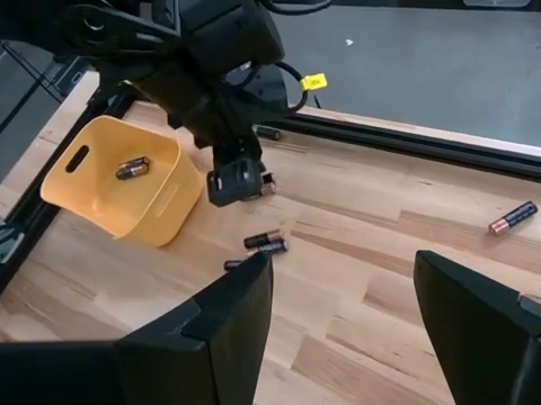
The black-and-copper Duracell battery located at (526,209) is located 33 cm from the end effector's fingertips.
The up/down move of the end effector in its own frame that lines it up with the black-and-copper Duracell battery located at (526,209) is 8 cm down.
